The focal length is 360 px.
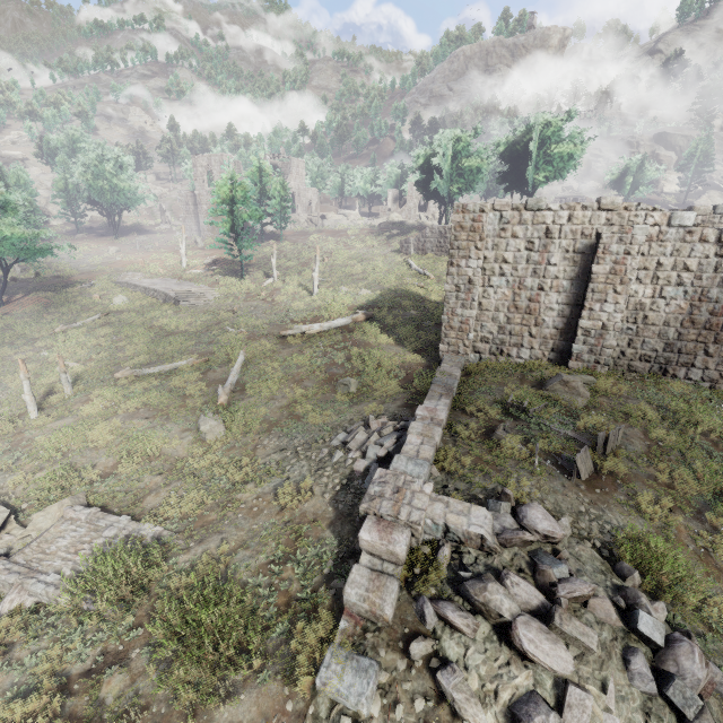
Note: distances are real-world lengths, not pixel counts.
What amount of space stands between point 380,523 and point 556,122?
44.6 meters

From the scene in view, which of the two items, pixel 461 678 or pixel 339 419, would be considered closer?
pixel 461 678

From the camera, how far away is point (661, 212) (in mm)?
11852

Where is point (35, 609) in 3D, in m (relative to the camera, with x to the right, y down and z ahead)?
(-6.35, 4.83, 7.05)

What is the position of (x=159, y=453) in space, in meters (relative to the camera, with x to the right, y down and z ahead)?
(-6.69, 3.06, 12.00)

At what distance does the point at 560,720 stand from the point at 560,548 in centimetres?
268

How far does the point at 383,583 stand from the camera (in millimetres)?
6297

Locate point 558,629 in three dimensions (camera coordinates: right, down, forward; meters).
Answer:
(2.98, 4.06, 5.47)

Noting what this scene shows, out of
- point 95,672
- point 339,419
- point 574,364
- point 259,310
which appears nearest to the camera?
point 95,672

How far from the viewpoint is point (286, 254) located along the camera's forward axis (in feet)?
138

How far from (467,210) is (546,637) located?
41.9 feet

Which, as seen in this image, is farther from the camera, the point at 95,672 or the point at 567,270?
the point at 567,270

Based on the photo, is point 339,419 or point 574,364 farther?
point 574,364

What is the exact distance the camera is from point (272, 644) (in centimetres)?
616

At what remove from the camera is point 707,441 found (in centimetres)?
1066

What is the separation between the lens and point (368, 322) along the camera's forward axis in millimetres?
20906

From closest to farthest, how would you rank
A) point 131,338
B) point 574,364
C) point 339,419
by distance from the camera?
1. point 339,419
2. point 574,364
3. point 131,338

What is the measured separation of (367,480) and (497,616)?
4200 millimetres

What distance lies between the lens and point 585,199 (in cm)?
6781

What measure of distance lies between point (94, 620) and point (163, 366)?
12.0 m

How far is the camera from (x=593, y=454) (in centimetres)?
946

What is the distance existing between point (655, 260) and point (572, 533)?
10131mm

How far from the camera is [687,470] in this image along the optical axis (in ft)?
31.0
